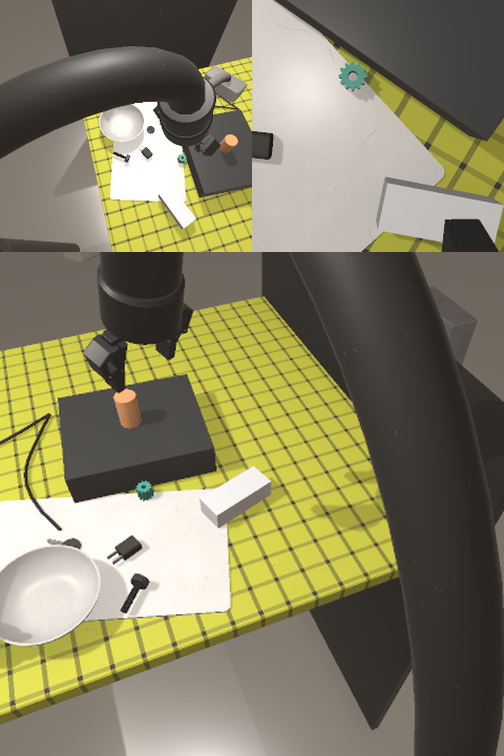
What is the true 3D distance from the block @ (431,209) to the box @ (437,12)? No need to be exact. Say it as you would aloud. one hundred sixty-five millimetres
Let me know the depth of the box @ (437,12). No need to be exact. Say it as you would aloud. three hundred twenty-six millimetres
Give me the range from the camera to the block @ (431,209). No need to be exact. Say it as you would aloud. three hundred fifty-eight millimetres
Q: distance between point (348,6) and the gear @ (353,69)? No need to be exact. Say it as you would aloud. fifty-six millimetres
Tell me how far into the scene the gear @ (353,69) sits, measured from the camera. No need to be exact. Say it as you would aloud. three hundred fifty-eight millimetres
